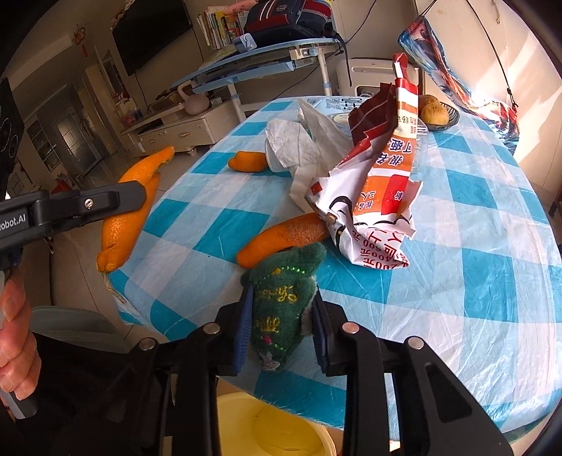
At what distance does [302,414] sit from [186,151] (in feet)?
5.67

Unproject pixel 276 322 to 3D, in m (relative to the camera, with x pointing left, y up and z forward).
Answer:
(0.002, -0.040, 0.094)

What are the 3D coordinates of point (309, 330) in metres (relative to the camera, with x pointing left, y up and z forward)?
(-0.014, -0.046, 0.097)

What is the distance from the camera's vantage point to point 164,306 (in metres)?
0.15

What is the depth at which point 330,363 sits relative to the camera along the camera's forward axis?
6.4 centimetres

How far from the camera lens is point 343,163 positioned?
11.3cm

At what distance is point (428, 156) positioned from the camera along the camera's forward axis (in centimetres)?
20.0

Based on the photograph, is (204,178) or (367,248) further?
(204,178)

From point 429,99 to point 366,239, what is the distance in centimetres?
33.4

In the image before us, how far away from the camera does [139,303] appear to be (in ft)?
0.52

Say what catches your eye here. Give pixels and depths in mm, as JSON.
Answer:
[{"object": "torn bag", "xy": [379, 196], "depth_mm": 130}, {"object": "green cloth", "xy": [285, 291], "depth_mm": 103}]

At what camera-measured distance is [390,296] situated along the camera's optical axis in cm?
11.8

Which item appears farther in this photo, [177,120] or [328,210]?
[177,120]

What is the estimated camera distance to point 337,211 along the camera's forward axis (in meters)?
0.12

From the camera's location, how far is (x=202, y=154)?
143.5 cm

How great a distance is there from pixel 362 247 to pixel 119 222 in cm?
14.8

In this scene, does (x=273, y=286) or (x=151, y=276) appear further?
(x=151, y=276)
